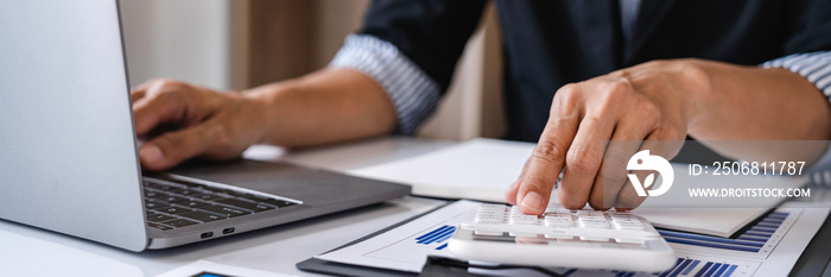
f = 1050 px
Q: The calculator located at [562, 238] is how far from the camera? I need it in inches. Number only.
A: 23.7
